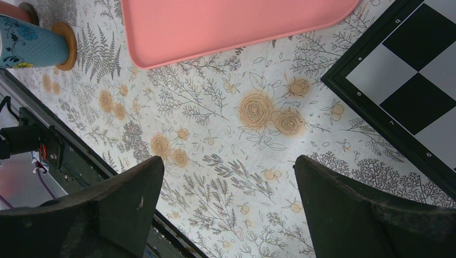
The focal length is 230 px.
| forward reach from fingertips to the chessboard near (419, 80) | 6.3 centimeters |
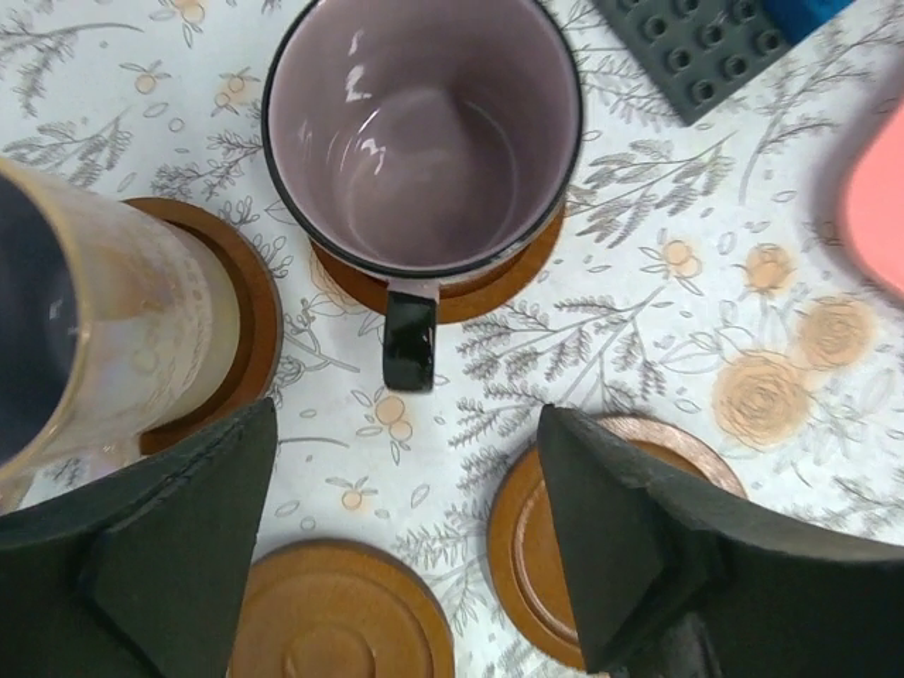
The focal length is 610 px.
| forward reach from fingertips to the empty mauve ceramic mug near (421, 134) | 14.2 centimeters |
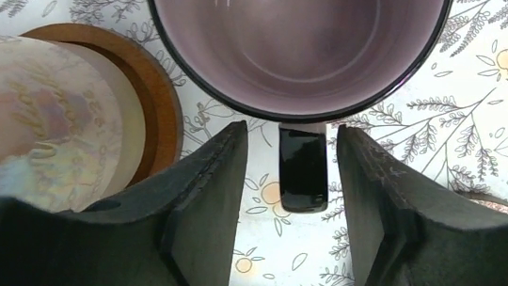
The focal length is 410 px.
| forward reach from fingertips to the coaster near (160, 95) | 4.4 centimeters |
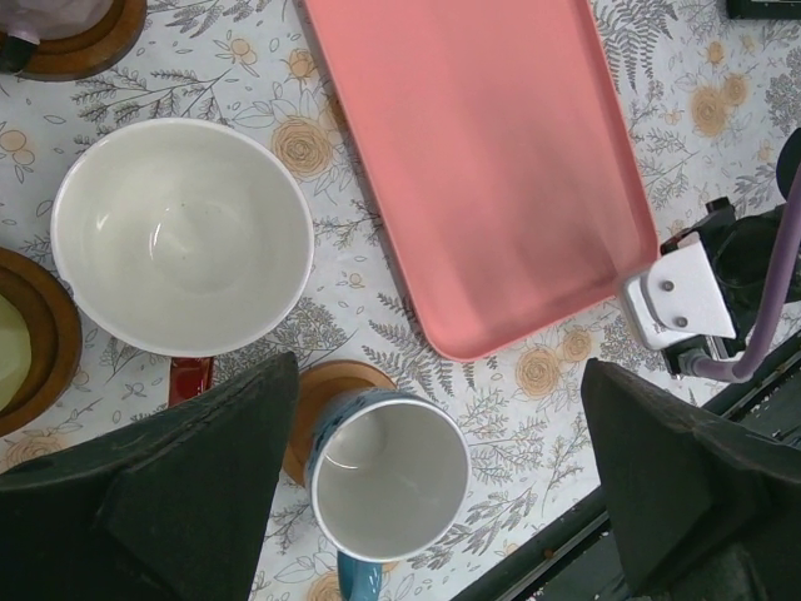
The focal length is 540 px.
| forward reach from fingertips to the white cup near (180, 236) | 15.0 centimeters |
